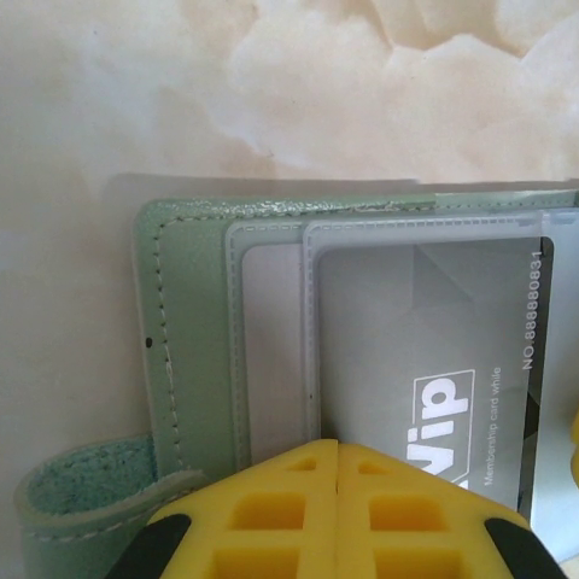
Aligning the TCP with the grey credit card at <431, 328> requires a shift to the right.
The forward offset of the grey credit card at <431, 328> from the gripper's fingertips along the gripper's axis is 0.7 inches.
Seen from the wrist camera, the grey credit card at <431, 328> sits off the gripper axis vertically, at 0.8 inches up.
